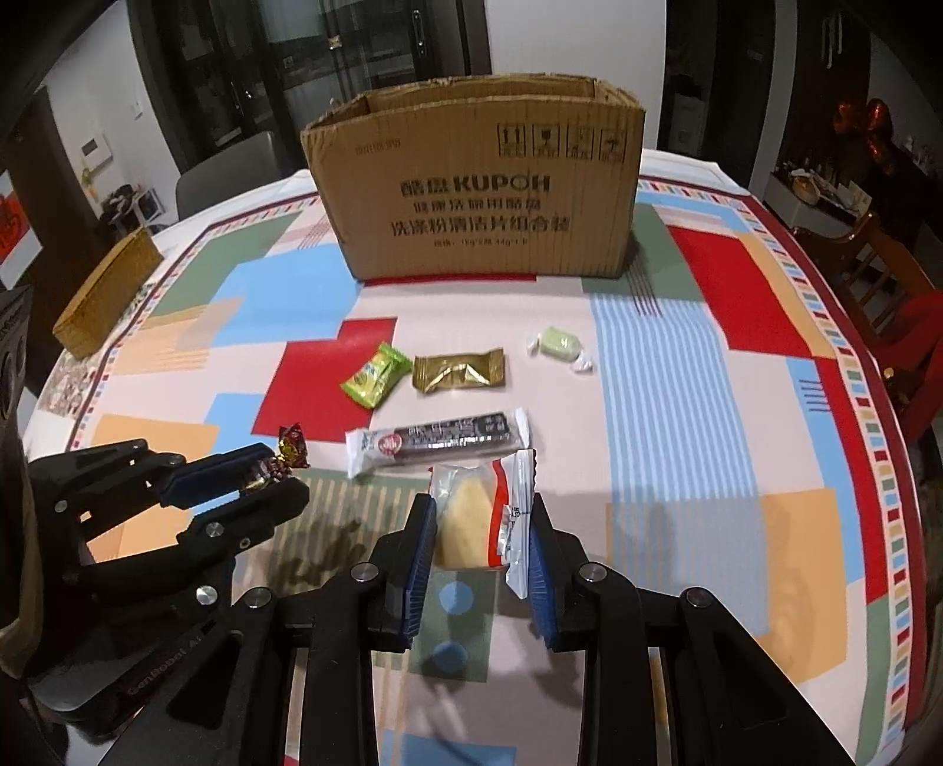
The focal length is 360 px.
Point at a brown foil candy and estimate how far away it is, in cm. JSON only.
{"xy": [453, 370], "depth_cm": 22.7}
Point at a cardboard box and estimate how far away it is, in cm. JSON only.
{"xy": [505, 174], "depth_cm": 20.4}
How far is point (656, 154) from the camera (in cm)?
46.2
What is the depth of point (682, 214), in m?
0.338
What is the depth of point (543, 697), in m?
0.130
